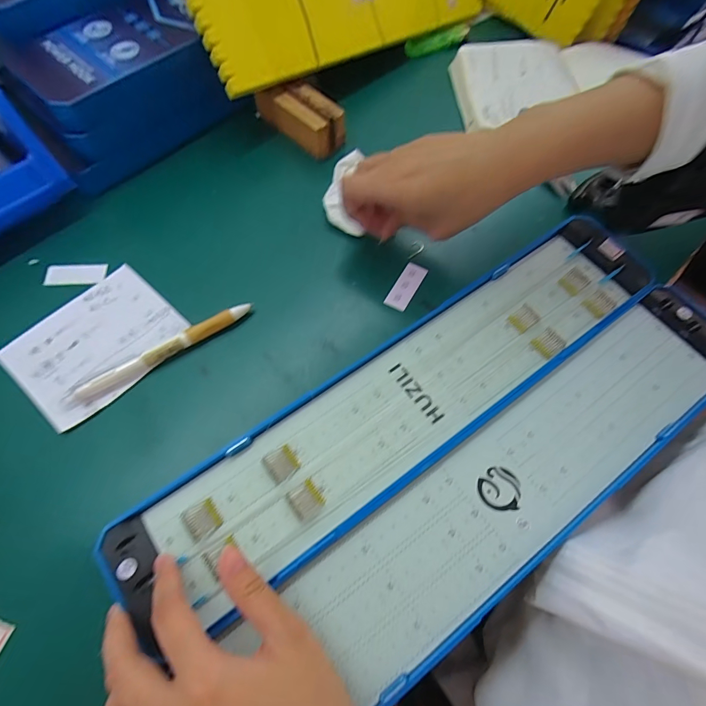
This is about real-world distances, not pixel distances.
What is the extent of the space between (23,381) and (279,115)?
32.1cm

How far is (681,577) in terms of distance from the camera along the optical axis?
0.566 feet

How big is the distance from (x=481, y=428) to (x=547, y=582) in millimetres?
104

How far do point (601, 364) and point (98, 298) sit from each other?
40.1 centimetres

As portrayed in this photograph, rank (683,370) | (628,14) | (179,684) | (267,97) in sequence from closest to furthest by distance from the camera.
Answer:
(179,684) < (683,370) < (267,97) < (628,14)

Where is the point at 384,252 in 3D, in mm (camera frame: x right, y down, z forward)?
(32, -94, 376)

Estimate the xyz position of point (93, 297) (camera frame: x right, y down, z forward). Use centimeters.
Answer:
(-20.9, -4.2, 31.2)

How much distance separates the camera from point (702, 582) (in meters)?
0.17

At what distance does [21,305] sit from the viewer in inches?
12.24

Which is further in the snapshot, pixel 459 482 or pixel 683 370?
pixel 683 370

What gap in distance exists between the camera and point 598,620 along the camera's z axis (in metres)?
0.18

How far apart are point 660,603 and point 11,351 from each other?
0.44 metres

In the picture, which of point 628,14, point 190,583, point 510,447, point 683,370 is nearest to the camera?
point 190,583

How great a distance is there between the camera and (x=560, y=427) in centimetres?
26.1

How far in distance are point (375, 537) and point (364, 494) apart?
27 mm

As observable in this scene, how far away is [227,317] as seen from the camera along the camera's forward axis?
0.30 metres

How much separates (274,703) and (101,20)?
0.52 metres

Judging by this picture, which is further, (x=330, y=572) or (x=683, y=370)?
(x=683, y=370)

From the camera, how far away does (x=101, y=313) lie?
0.31 metres

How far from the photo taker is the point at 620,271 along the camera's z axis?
1.051ft

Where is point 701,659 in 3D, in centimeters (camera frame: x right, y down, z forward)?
(14.9, 13.2, 14.5)

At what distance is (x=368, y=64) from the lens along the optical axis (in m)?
0.43
